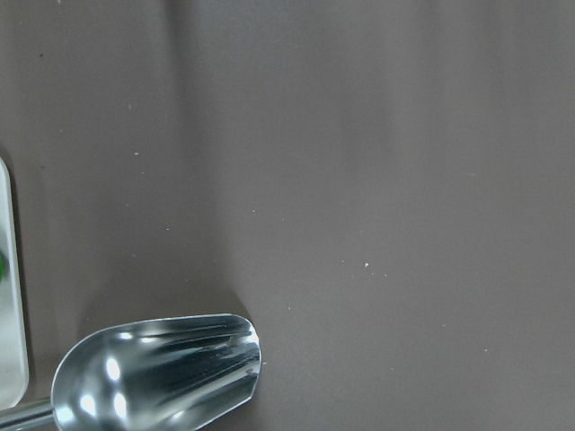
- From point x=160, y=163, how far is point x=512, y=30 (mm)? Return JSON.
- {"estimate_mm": 292}
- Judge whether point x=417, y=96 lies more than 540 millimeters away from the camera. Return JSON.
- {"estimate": false}
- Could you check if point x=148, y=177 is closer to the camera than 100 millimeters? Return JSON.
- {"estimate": false}
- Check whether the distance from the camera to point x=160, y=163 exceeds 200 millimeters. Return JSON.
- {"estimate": true}
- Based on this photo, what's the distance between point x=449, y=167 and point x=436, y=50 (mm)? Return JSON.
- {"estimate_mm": 91}
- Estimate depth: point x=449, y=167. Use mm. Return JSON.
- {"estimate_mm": 326}
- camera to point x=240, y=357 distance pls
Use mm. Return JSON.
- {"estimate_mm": 328}
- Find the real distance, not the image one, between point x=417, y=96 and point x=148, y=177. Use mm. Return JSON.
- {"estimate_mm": 218}
